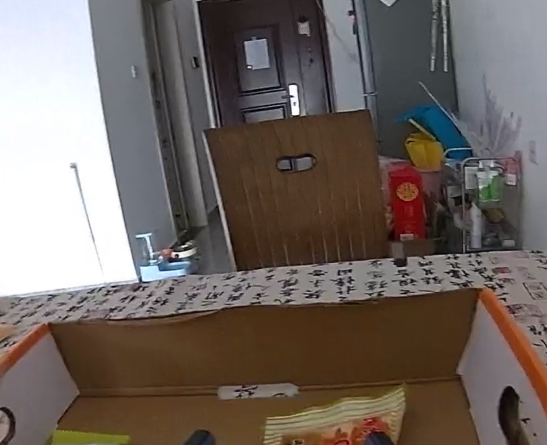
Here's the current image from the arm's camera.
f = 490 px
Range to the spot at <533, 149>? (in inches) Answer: 64.5 inches.
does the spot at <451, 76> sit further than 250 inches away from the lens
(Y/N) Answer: N.
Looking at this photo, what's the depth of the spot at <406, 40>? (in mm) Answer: 2725 millimeters.
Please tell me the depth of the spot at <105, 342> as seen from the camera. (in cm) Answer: 34.3 centimeters.
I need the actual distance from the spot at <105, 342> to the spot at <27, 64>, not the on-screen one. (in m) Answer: 2.758 meters.
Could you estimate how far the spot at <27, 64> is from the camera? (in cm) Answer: 252.6 centimeters.
